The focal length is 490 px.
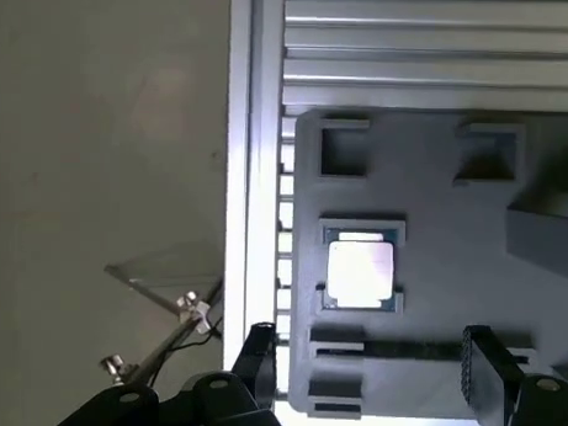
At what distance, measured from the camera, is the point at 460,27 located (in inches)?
12.25

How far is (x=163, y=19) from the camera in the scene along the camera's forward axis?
3.901 feet

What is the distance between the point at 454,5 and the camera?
0.31 meters

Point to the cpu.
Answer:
(361, 272)

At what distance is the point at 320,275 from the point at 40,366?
1.19 meters

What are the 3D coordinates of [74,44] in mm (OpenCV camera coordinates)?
(-518, -418, 1218)

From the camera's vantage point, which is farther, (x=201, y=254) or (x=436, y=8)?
(x=201, y=254)

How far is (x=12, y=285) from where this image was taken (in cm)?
126.3

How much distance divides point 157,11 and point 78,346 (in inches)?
33.58

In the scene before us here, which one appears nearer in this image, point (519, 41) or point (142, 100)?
point (519, 41)

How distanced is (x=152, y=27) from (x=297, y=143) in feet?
3.34

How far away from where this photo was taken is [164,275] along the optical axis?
1213mm

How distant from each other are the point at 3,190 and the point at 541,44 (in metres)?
1.29

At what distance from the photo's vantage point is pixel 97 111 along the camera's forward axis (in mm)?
1218

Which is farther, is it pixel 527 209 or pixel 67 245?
pixel 67 245

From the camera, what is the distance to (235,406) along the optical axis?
0.315ft

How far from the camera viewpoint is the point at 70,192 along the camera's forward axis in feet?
4.05

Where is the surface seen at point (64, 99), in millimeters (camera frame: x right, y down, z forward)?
(-543, -284, 1227)
